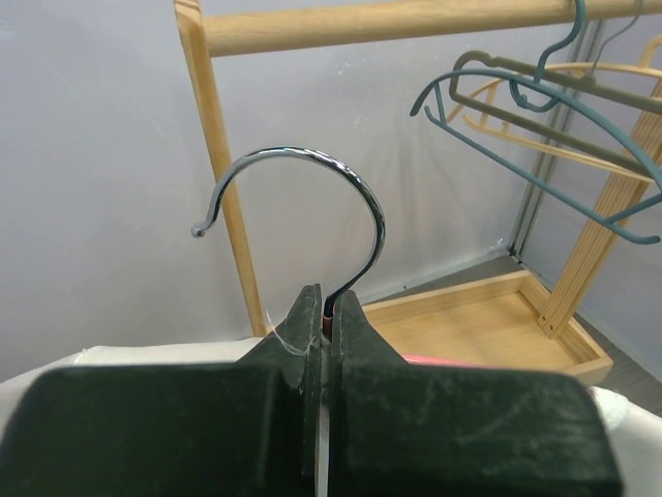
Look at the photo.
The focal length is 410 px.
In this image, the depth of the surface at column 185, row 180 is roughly 56.9 centimetres.
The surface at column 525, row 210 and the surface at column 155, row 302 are 78.7 centimetres apart.
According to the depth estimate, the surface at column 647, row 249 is 70.1 centimetres from the camera.
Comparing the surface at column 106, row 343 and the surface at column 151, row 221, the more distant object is the surface at column 106, row 343.
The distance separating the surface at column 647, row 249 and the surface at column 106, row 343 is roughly 94.3 centimetres.
